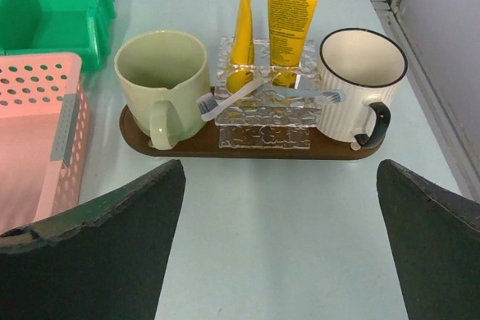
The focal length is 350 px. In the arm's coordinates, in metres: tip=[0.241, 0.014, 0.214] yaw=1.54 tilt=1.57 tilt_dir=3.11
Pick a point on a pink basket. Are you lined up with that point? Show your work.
Pink basket: pixel (7, 100)
Going straight down, the gripper lands at: (268, 297)
Error right in the picture ≈ -0.304 m
Error up in the picture ≈ 0.195 m
Picture right, in the arm's axes = (cos(yaw), sin(yaw)) = (cos(1.54), sin(1.54)) = (0.031, 1.000)
Picture up, in the arm's axes = (-sin(yaw), cos(yaw)) = (-1.000, 0.031)
Move = error right × picture right + error up × picture up = -0.304 × (0.031, 1.000) + 0.195 × (-1.000, 0.031) = (-0.204, -0.298) m
Goal = tip + move = (0.241, 0.014) + (-0.204, -0.298) = (0.037, -0.284) m
Length of the move = √((-0.204)² + (-0.298)²) = 0.361 m
Lined up (within 0.02 m)? 0.361 ≥ 0.02, so no
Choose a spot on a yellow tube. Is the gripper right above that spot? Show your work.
Yellow tube: pixel (290, 1)
Going straight down, the gripper lands at: (268, 297)
Error right in the picture ≈ 0.012 m
Error up in the picture ≈ 0.207 m
Picture right, in the arm's axes = (cos(yaw), sin(yaw)) = (cos(1.54), sin(1.54)) = (0.031, 1.000)
Picture up, in the arm's axes = (-sin(yaw), cos(yaw)) = (-1.000, 0.031)
Move = error right × picture right + error up × picture up = 0.012 × (0.031, 1.000) + 0.207 × (-1.000, 0.031) = (-0.207, 0.018) m
Goal = tip + move = (0.241, 0.014) + (-0.207, 0.018) = (0.034, 0.032) m
Length of the move = √((-0.207)² + 0.018²) = 0.208 m
Lined up (within 0.02 m)? 0.208 ≥ 0.02, so no
